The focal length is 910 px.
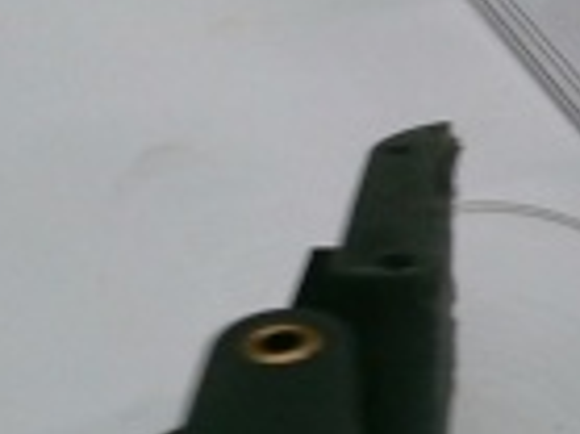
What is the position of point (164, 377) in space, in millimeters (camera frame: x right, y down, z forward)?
(-30, 40, 239)

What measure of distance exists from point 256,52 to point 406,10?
65 millimetres

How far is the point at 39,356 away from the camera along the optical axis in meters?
0.24

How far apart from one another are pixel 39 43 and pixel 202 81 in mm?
56

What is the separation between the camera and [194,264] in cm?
26.1

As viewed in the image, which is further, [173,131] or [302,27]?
[302,27]

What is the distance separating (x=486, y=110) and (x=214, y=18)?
0.10 metres

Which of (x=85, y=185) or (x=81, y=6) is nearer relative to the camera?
(x=85, y=185)

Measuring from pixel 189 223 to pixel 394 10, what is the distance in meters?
0.13

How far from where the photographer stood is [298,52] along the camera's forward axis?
32.4 centimetres

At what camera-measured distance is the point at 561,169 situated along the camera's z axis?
292 mm

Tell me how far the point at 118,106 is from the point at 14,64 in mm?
39

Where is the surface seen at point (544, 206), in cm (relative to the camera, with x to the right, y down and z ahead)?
(8.1, -0.3, 28.0)

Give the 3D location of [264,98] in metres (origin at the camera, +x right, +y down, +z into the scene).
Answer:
(-0.007, -0.040, 0.306)

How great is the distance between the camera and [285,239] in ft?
0.88

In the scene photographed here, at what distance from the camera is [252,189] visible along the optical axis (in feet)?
0.92

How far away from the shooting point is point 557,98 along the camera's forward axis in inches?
12.26

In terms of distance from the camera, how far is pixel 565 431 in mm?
229

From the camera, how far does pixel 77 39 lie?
321 millimetres

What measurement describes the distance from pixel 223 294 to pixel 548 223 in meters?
0.10
